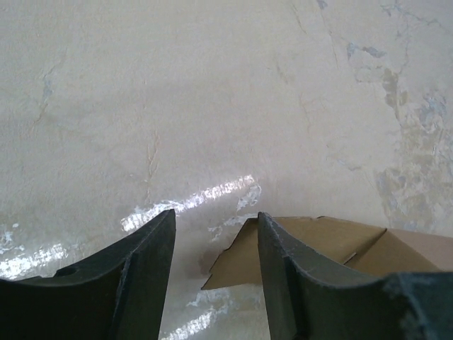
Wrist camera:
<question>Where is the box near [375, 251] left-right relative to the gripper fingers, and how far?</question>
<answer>That's 10.8 centimetres to the right.</answer>
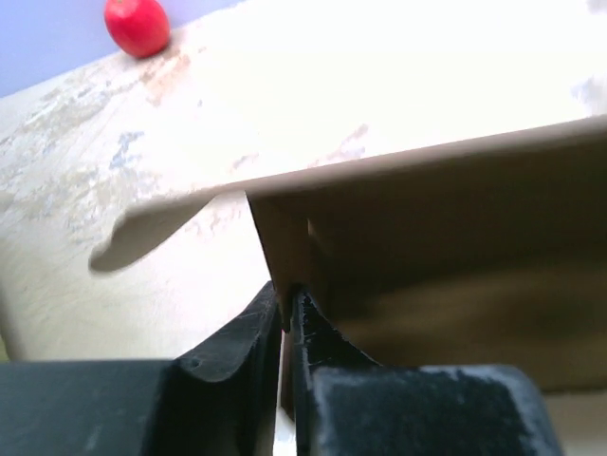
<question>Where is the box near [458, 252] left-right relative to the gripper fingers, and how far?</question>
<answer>That's 8.0 centimetres to the right.</answer>
